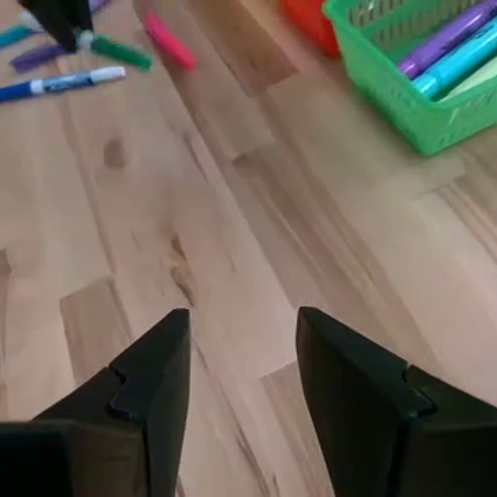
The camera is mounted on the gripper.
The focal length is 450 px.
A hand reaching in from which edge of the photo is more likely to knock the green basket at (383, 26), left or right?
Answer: Right.
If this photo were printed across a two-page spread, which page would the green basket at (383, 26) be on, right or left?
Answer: Right.
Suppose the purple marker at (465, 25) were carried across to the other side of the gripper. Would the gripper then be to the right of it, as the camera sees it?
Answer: Yes.
